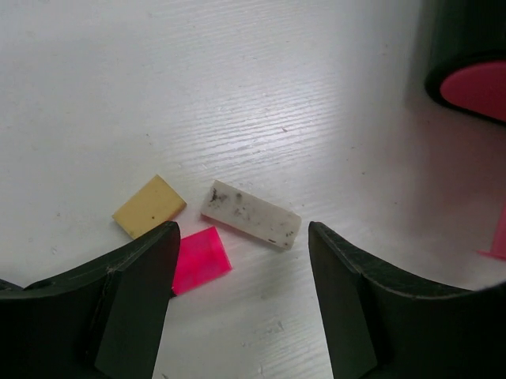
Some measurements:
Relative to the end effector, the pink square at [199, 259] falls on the left.
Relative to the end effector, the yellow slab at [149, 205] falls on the left.
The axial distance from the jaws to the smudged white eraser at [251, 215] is 16 millimetres.
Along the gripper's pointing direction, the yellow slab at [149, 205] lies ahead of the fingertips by 15 millimetres.
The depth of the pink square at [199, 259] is 158 millimetres.
